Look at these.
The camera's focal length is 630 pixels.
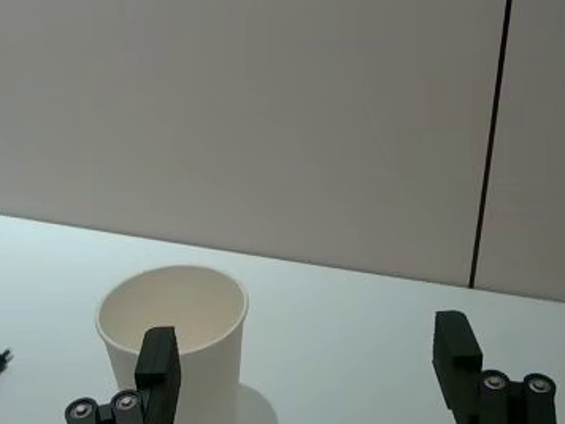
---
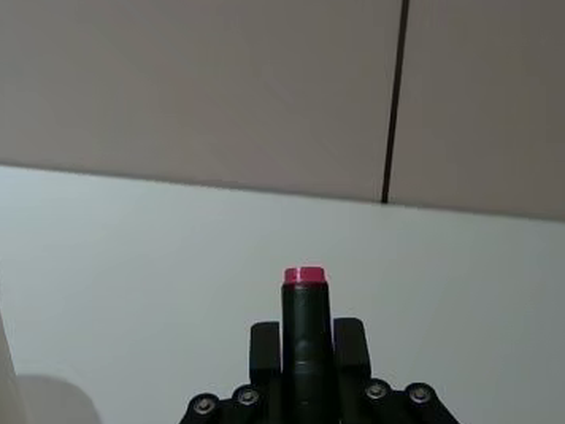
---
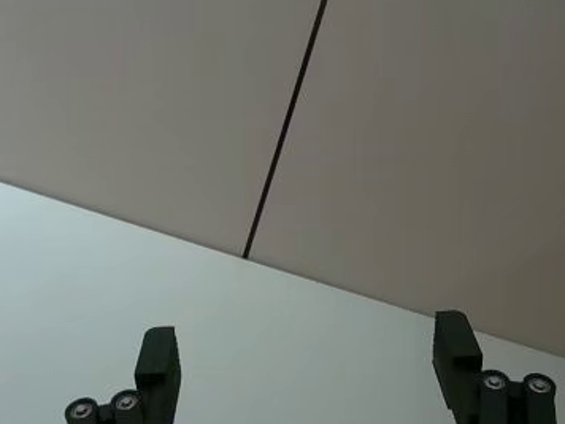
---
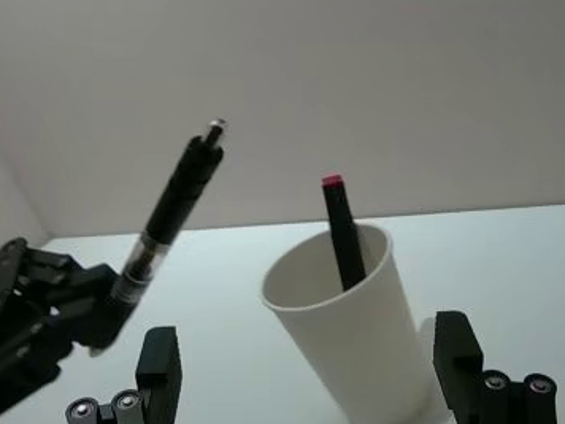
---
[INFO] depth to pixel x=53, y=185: 979 mm
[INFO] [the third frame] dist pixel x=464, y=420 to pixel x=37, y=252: 383 mm
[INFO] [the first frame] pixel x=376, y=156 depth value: 548 mm
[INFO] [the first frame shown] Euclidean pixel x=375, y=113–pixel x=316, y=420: 248 mm
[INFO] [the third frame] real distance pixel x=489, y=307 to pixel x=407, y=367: 102 mm
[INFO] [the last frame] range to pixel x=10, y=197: 957 mm
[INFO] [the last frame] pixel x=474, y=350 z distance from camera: 161 mm
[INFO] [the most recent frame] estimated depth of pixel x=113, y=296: 252 mm
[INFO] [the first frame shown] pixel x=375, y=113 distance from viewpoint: 529 mm
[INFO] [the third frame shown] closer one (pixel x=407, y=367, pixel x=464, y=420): pixel x=464, y=420
